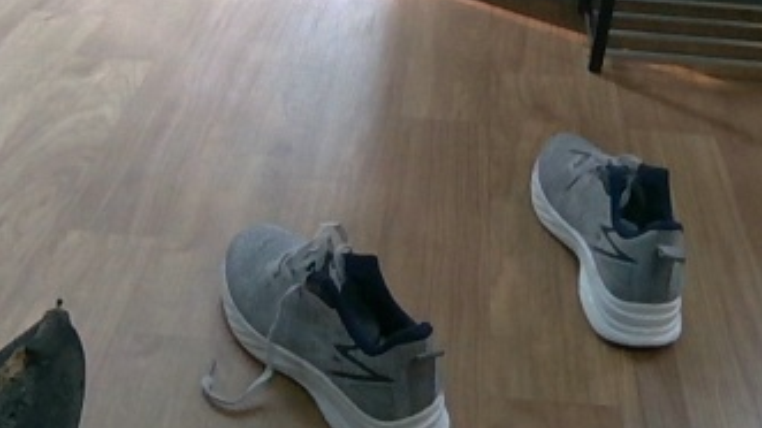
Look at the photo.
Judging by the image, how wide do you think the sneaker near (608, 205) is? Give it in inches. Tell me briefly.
Somewhere near 3.9 in.
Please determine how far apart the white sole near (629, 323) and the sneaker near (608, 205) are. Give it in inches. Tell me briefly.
approx 4.1 in
